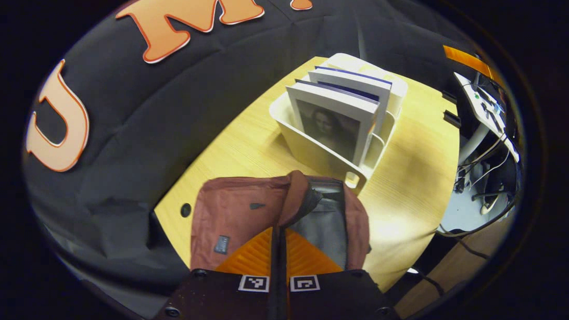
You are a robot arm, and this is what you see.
[request] How much deeper does the point at <236, 119> sit in the image than the point at <358, 188>? Answer in a sentence.
[reply] The extra depth of the point at <236, 119> over the point at <358, 188> is 293 mm.
[request] From the camera, how far is the point at <232, 203>? Answer in a sentence.
[reply] The image puts the point at <232, 203> at a depth of 340 mm.
[request] Give the depth of the point at <253, 58> relative to the camera. Answer in a sentence.
[reply] The image puts the point at <253, 58> at a depth of 438 mm.
[request] Find the depth of the point at <230, 46>. Answer in a sentence.
[reply] The depth of the point at <230, 46> is 342 mm.
[request] Depth of the point at <246, 133> from the viewer? Answer in a sentence.
[reply] The z-distance from the camera to the point at <246, 133> is 549 mm.
[request] Let me know the depth of the point at <237, 98>. Answer in a sentence.
[reply] From where the picture was taken, the point at <237, 98> is about 517 mm away.
